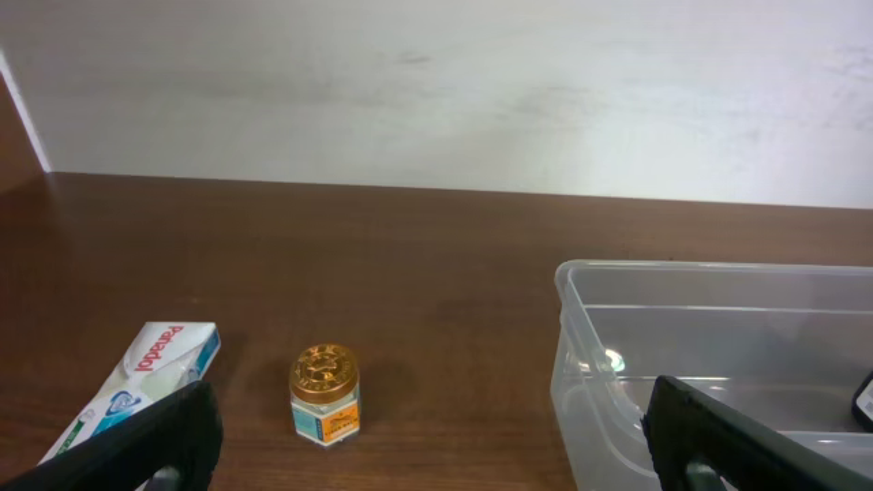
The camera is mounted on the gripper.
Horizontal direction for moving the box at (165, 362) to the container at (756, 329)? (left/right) right
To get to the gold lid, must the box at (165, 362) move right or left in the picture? right
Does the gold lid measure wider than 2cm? yes
